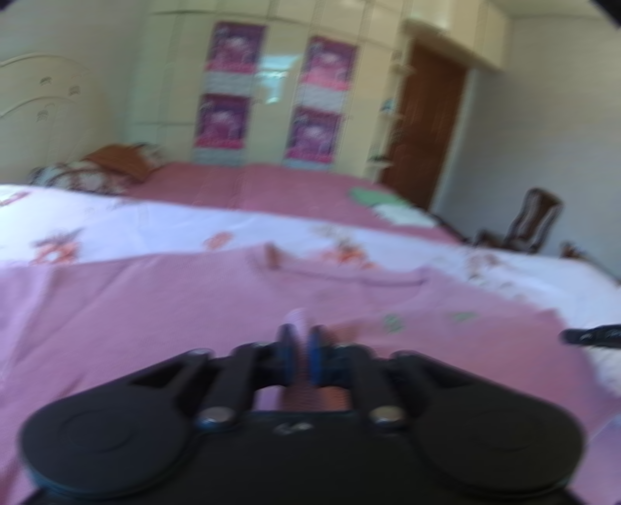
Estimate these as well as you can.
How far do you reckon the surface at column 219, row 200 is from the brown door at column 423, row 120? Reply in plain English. From the surface at column 219, row 200 to the brown door at column 423, row 120 it is 2.5 meters.
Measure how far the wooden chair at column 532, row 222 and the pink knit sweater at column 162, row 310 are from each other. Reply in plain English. A straight line from the wooden chair at column 532, row 222 to the pink knit sweater at column 162, row 310 would be 2.6 meters long.
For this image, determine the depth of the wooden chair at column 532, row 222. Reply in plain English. In this image, the depth of the wooden chair at column 532, row 222 is roughly 1.8 meters.
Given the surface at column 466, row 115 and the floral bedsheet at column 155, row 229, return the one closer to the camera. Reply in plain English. Comparing the surface at column 466, row 115 and the floral bedsheet at column 155, row 229, the smaller distance from the camera belongs to the floral bedsheet at column 155, row 229.
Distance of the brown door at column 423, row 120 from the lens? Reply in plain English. Along the camera's viewing axis, the brown door at column 423, row 120 is 2.6 meters out.
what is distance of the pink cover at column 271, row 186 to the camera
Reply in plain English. Seen from the camera, the pink cover at column 271, row 186 lies at a depth of 1.3 meters.
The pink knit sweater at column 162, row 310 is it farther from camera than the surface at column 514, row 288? Nope
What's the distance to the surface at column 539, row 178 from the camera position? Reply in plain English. Looking through the camera, the surface at column 539, row 178 is about 1.8 meters away.
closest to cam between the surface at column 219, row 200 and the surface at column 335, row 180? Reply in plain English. Looking at the surface at column 219, row 200 and the surface at column 335, row 180, what sits nearer the lens is the surface at column 219, row 200.
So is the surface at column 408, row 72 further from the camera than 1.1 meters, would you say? Yep
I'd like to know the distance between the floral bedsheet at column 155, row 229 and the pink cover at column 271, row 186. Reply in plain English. The distance of the floral bedsheet at column 155, row 229 from the pink cover at column 271, row 186 is about 1.1 meters.
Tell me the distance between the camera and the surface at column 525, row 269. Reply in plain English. Seen from the camera, the surface at column 525, row 269 lies at a depth of 0.4 meters.
